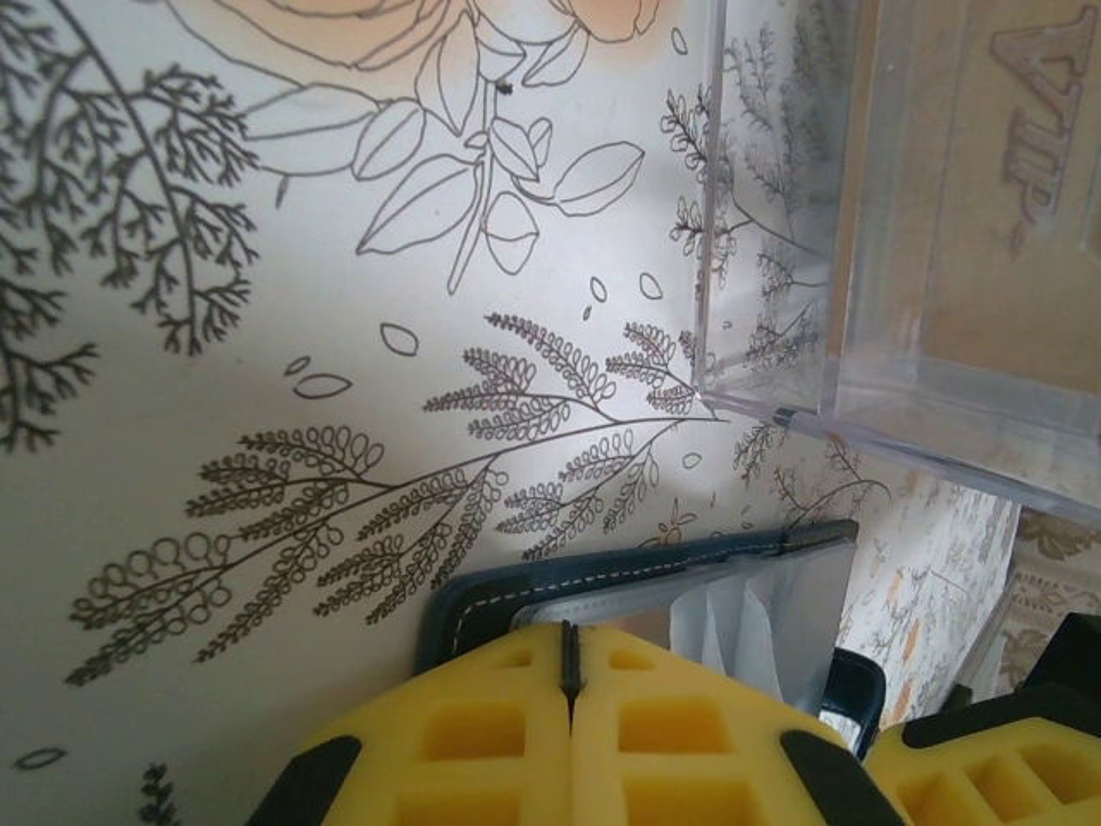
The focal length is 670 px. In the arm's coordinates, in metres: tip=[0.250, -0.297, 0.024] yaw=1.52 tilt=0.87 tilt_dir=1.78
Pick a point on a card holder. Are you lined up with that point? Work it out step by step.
Card holder: pixel (516, 592)
Where the gripper would land if lowered straight down: (520, 634)
Gap right in the picture ≈ -0.003 m
Gap up in the picture ≈ 0.009 m
Picture right, in the arm's axes = (cos(yaw), sin(yaw)) = (cos(1.52), sin(1.52)) = (0.051, 0.999)
Picture up, in the arm's axes = (-sin(yaw), cos(yaw)) = (-0.999, 0.051)
Move = gap right × picture right + gap up × picture up = -0.003 × (0.051, 0.999) + 0.009 × (-0.999, 0.051) = (-0.009, -0.003) m
New position = tip + move = (0.250, -0.297) + (-0.009, -0.003) = (0.241, -0.300) m
Distance to move = √((-0.009)² + (-0.003)²) = 0.009 m
Lined up (within 0.02 m)? 0.009 < 0.02, so yes
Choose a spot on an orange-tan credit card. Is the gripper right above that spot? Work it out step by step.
Orange-tan credit card: pixel (964, 172)
Where the gripper would land if lowered straight down: (520, 634)
Gap right in the picture ≈ 0.067 m
Gap up in the picture ≈ 0.066 m
Picture right, in the arm's axes = (cos(yaw), sin(yaw)) = (cos(1.52), sin(1.52)) = (0.051, 0.999)
Picture up, in the arm's axes = (-sin(yaw), cos(yaw)) = (-0.999, 0.051)
Move = gap right × picture right + gap up × picture up = 0.067 × (0.051, 0.999) + 0.066 × (-0.999, 0.051) = (-0.063, 0.070) m
New position = tip + move = (0.250, -0.297) + (-0.063, 0.070) = (0.187, -0.227) m
Distance to move = √((-0.063)² + 0.070²) = 0.094 m
Lined up (within 0.02 m)? 0.094 ≥ 0.02, so no
